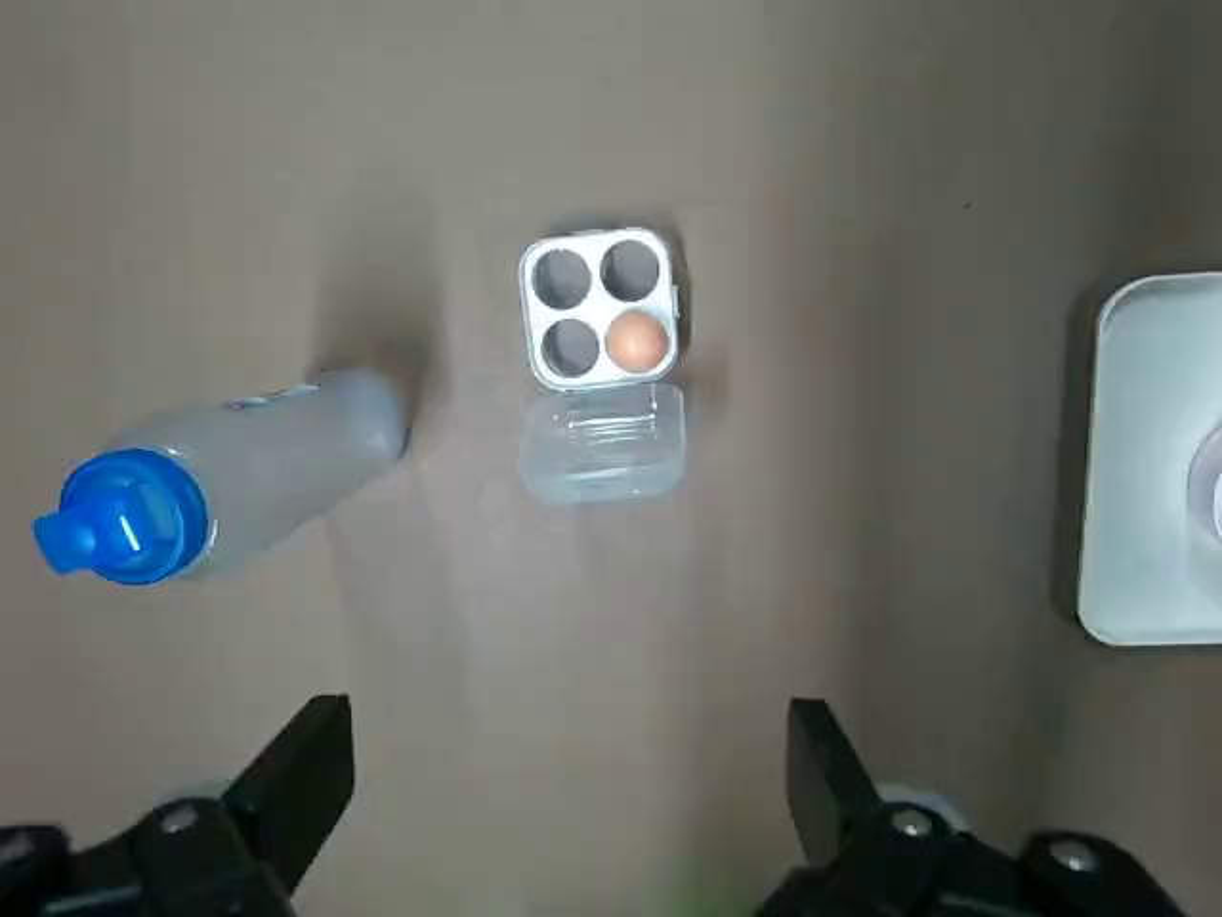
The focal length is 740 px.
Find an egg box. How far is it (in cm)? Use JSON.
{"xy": [583, 277], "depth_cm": 51.5}
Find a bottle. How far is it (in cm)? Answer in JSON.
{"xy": [193, 488], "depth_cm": 34.0}
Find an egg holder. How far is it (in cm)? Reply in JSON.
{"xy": [604, 440], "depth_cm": 52.0}
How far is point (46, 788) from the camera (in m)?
0.670
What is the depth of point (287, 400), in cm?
44.0
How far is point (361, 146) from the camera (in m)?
0.522
